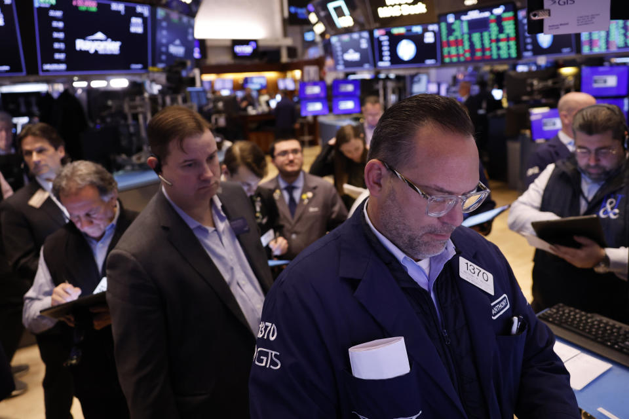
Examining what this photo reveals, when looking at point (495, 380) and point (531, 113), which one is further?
point (531, 113)

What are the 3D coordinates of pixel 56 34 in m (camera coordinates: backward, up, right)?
(-4.70, 1.70, -2.50)

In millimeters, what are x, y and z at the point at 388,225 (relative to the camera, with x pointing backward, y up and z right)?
(-1205, -40, 183)

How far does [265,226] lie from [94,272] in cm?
120

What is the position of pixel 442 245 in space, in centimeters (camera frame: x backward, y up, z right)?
(-120, -9, 32)

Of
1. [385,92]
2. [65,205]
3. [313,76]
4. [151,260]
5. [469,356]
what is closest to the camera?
[469,356]

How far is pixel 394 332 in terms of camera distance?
1.10m

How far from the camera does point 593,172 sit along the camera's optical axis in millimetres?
2340

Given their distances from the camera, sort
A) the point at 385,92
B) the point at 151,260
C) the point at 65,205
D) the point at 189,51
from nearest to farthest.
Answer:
the point at 151,260 → the point at 65,205 → the point at 189,51 → the point at 385,92

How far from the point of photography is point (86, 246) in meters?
2.24

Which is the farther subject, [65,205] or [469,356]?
[65,205]

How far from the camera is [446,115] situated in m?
1.15

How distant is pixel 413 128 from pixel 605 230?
170 cm

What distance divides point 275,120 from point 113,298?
41.7 ft

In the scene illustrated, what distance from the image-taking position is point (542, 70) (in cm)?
659

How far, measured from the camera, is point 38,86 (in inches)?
217

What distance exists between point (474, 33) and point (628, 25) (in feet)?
5.28

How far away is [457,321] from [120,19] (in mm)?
5060

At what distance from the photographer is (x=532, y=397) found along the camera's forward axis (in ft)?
4.20

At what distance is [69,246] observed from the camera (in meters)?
2.22

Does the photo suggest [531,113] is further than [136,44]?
Yes

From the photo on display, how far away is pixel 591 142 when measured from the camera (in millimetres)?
2297

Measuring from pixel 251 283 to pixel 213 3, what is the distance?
16.6 ft
